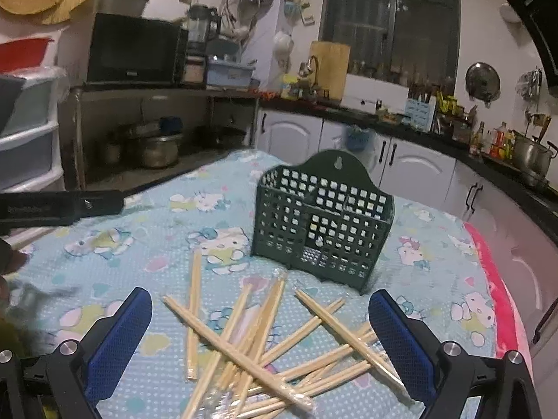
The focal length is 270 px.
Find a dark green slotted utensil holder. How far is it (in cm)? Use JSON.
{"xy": [323, 220], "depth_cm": 34.0}
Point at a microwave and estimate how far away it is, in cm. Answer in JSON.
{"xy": [108, 45], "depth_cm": 62.5}
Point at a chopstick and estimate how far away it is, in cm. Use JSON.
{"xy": [285, 392], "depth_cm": 18.0}
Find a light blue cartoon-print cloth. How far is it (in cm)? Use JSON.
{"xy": [79, 274], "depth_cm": 28.1}
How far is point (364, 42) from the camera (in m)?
1.691
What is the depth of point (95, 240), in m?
0.347
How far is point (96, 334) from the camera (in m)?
0.071
